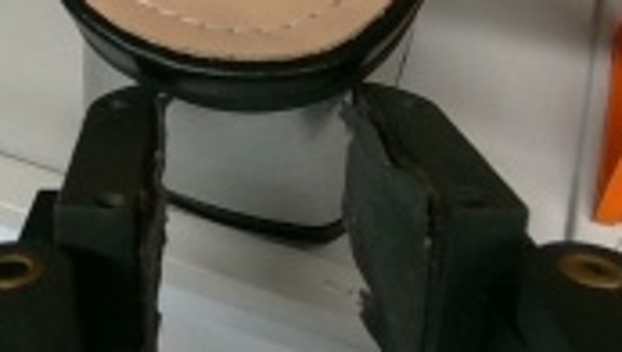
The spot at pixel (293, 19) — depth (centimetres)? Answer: Approximately 7.9 centimetres
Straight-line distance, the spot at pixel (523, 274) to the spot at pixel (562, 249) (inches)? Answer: Approximately 0.2 inches
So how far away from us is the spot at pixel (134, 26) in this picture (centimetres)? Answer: Approximately 7.8 centimetres
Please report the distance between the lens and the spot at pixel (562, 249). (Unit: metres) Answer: Approximately 0.074 metres
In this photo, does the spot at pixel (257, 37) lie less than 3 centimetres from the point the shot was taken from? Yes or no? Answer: No
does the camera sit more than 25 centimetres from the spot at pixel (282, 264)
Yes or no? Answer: No
